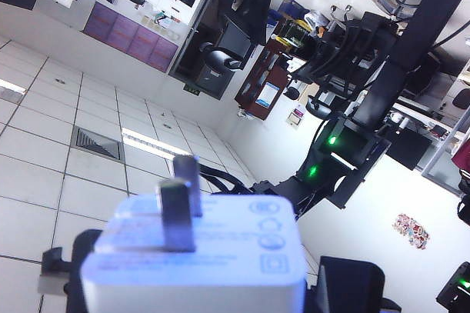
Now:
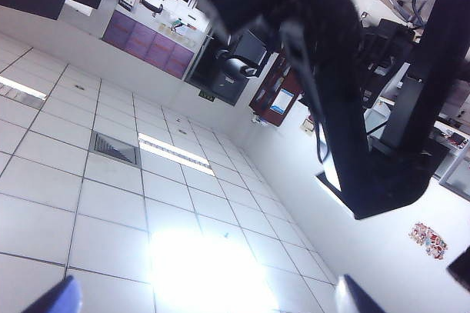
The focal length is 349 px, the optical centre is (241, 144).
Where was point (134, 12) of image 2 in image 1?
[116, 4]
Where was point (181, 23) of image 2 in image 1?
[165, 15]
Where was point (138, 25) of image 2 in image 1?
[121, 18]
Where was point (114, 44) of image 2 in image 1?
[95, 37]
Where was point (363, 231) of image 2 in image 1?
[348, 220]
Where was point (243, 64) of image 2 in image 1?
[227, 56]
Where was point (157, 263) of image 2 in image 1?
hidden
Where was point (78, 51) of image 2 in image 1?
[58, 44]
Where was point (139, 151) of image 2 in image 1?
[122, 145]
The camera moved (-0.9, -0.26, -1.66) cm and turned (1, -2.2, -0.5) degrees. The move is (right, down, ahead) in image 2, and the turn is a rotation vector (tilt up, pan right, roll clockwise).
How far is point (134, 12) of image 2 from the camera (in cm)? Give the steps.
Same point in image 1: (116, 4)
Lens distortion: small
With the camera's turn undone = (116, 4) rotated by (-1, 2.2, 0.5) degrees = (133, 12)
Disparity in x = 133 - 134 = -1 px, too small to triangulate
Estimated depth ≈ 570.9 cm
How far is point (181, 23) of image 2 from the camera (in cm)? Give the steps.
Same point in image 1: (165, 15)
Lens distortion: small
With the camera's turn undone = (165, 15) rotated by (-1, 2.2, 0.5) degrees = (180, 22)
Disparity in x = 180 - 181 = -1 px, too small to triangulate
Estimated depth ≈ 588.6 cm
